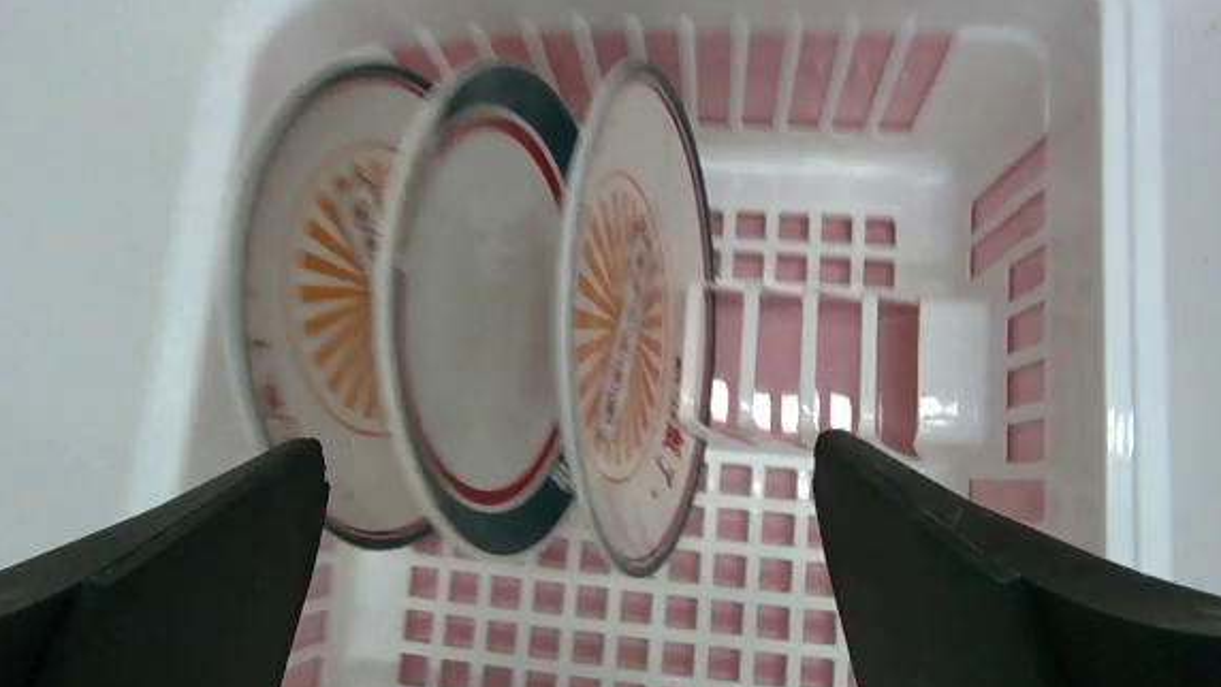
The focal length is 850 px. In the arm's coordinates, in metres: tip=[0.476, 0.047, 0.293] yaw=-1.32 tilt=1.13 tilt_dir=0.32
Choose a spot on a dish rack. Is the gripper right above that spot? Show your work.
Dish rack: pixel (923, 97)
Spot straight below the gripper: (650, 508)
Error right in the picture ~ 0.115 m
Error up in the picture ~ 0.164 m
Picture right, in the arm's axes = (cos(yaw), sin(yaw)) = (cos(-1.32), sin(-1.32)) = (0.248, -0.969)
Picture up, in the arm's axes = (-sin(yaw), cos(yaw)) = (0.969, 0.248)
Move = error right * picture right + error up * picture up = 0.115 * (0.248, -0.969) + 0.164 * (0.969, 0.248) = (0.187, -0.071) m
Target = tip + move = (0.476, 0.047) + (0.187, -0.071) = (0.663, -0.024) m
Distance to move = sqrt(0.187**2 + (-0.071)**2) = 0.200 m
Lined up (within 0.02 m)? 0.200 >= 0.02, so no
